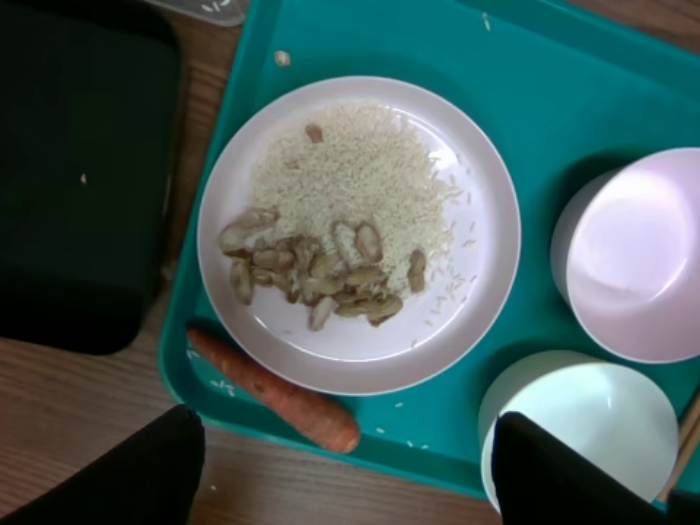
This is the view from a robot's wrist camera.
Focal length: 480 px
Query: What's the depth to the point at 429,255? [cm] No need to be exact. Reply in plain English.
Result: The camera sees the point at 429,255 at a depth of 29 cm.
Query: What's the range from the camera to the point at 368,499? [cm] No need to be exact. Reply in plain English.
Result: The point at 368,499 sits 34 cm from the camera.
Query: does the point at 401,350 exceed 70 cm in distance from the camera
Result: no
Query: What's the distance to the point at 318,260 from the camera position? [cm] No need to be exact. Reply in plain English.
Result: Relative to the camera, the point at 318,260 sits at a depth of 28 cm.
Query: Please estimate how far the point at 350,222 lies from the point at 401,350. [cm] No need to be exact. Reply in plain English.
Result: Taking depth into account, the point at 350,222 and the point at 401,350 are 9 cm apart.
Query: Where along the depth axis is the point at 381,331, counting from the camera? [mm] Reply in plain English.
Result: The point at 381,331 sits 303 mm from the camera.
